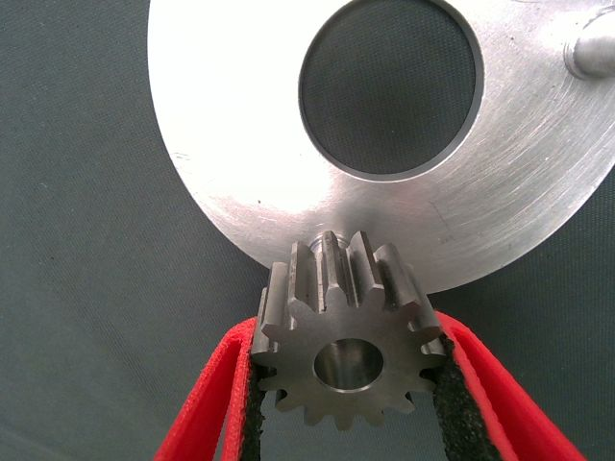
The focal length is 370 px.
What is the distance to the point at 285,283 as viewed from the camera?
0.089m

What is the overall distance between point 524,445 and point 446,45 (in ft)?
0.318

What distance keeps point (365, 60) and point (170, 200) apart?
78 mm

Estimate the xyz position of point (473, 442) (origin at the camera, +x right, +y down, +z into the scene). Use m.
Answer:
(0.030, 0.038, 0.068)

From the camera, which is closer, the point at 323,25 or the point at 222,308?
the point at 323,25

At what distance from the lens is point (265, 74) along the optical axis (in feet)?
0.336

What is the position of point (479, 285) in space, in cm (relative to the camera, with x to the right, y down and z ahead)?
(6.0, 1.7, 13.2)

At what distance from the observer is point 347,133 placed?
113 millimetres

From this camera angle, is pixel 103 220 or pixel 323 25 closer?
pixel 323 25

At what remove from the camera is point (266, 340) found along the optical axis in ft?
0.261

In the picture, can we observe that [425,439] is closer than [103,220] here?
No

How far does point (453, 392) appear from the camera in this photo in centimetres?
7.5

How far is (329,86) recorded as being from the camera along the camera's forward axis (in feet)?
0.355

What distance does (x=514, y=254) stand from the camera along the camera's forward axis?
0.391 ft

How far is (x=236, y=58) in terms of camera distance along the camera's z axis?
0.331ft

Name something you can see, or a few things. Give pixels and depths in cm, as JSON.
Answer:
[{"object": "disc", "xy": [241, 144], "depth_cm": 11.1}]

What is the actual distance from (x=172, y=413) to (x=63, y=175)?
11.6 centimetres

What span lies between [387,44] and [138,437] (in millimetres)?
203
